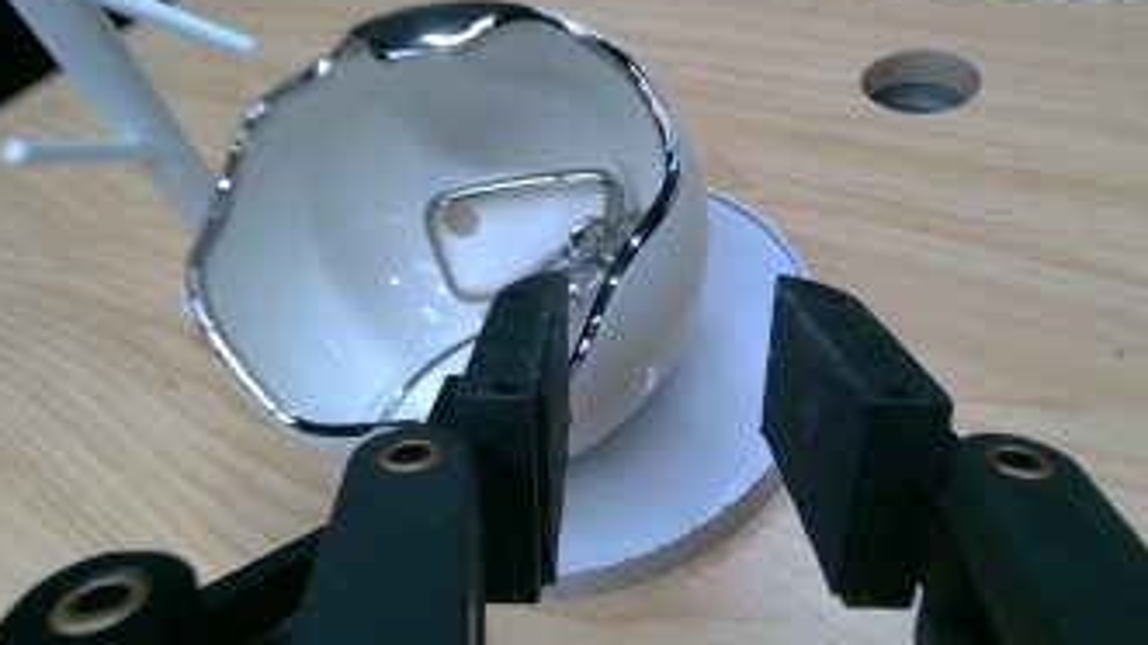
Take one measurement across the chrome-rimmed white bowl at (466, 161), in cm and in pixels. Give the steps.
Physical span: about 13.5 cm
Edge pixels: (200, 239), (706, 217)
Apparent span = sqrt((706 - 200)^2 + (239 - 217)^2) = 506 px
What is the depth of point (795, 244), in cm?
28.2
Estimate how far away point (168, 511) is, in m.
0.26
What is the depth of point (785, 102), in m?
0.34
